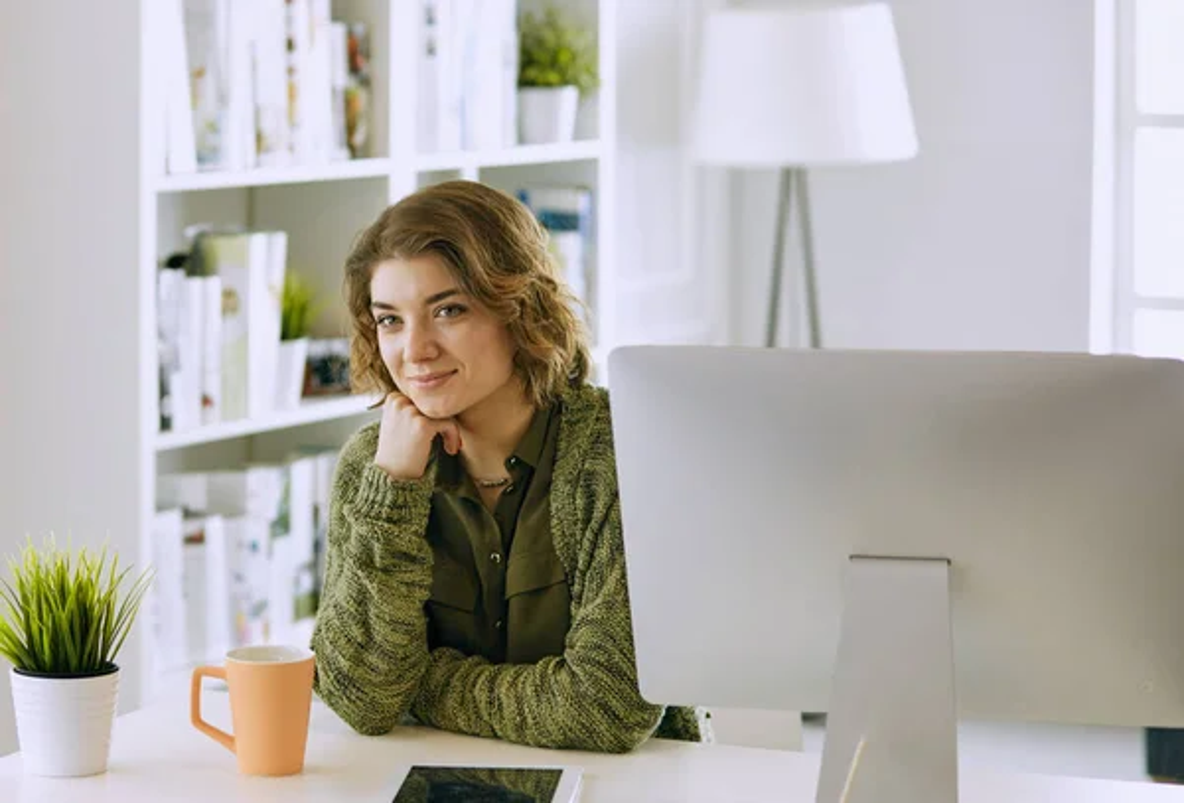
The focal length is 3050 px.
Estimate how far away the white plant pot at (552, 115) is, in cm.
462.6
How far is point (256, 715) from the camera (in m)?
2.51
